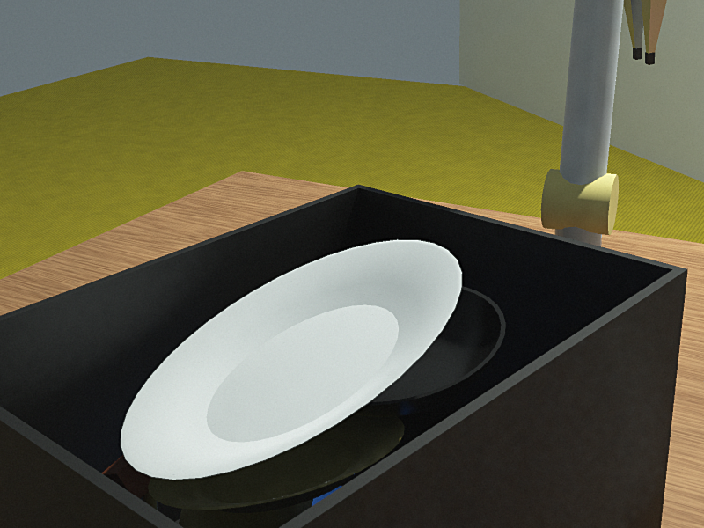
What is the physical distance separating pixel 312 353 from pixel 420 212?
0.699ft

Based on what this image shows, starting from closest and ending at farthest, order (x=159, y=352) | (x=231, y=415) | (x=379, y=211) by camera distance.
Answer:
(x=231, y=415), (x=159, y=352), (x=379, y=211)

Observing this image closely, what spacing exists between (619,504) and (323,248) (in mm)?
313

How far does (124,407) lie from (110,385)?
2.3 cm

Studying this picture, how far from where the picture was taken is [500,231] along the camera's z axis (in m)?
0.751

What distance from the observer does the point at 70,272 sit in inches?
49.85

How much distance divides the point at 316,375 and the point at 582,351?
159mm

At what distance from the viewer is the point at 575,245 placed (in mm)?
708

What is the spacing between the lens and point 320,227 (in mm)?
820

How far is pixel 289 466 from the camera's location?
0.611 m

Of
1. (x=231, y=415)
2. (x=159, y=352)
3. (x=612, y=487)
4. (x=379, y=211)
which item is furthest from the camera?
(x=379, y=211)

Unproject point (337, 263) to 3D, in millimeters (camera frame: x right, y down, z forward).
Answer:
(-10, 0, 702)

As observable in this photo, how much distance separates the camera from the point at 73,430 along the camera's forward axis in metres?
0.684

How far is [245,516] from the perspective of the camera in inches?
24.77

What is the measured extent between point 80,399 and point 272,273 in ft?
0.610

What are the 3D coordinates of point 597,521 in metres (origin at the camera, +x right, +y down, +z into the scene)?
(0.161, 0.169, 0.650)

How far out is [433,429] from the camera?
48.9 centimetres

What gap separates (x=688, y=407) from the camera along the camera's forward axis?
0.915 meters

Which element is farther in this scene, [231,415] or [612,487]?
[612,487]

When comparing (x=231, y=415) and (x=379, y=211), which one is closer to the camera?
(x=231, y=415)

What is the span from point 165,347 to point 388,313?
190 millimetres

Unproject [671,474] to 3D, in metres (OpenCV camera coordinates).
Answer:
(0.265, 0.174, 0.818)

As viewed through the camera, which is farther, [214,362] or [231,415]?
[214,362]
